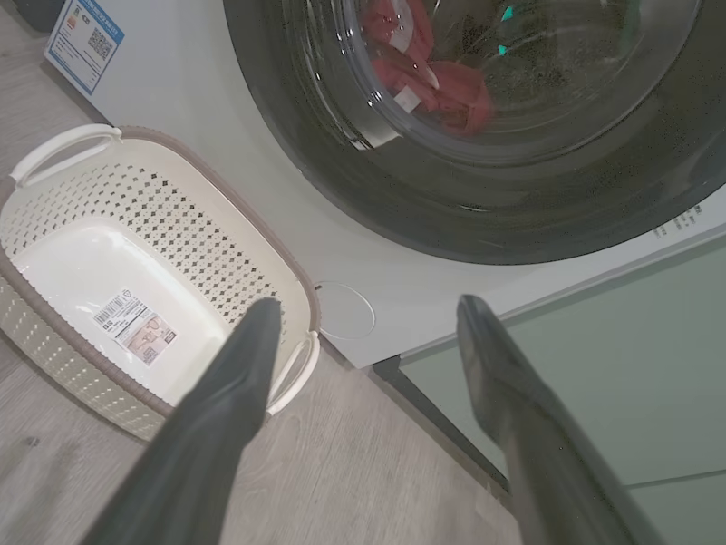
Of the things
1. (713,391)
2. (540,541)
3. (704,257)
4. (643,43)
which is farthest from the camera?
(713,391)

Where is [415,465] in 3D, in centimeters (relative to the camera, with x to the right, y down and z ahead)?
(9.8, 36.0, 81.1)

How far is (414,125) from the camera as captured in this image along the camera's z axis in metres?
0.498

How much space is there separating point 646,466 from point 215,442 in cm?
87.0

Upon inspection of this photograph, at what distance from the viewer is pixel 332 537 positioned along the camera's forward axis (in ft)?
2.028

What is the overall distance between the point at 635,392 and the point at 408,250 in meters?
0.399

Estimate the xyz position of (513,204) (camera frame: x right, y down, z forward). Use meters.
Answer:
(0.161, -0.073, 0.471)

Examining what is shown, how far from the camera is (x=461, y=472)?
902mm

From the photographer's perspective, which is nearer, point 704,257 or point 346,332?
point 704,257

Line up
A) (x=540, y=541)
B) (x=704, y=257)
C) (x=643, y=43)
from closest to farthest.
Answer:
(x=540, y=541) → (x=643, y=43) → (x=704, y=257)

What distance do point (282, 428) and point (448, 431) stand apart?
1.131ft

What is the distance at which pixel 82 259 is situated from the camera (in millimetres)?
537

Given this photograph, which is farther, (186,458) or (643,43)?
(643,43)

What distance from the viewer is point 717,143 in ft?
1.215

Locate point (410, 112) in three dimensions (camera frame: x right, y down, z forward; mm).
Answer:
(58, -193, 541)

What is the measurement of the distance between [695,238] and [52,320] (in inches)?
24.84

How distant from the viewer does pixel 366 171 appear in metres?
0.498

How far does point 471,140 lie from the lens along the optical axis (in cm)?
51.4

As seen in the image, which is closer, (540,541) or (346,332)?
(540,541)

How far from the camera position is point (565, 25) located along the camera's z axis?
1.476 feet

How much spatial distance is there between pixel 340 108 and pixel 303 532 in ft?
1.780

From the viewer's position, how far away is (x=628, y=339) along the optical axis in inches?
22.50

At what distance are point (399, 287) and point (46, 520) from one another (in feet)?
1.505
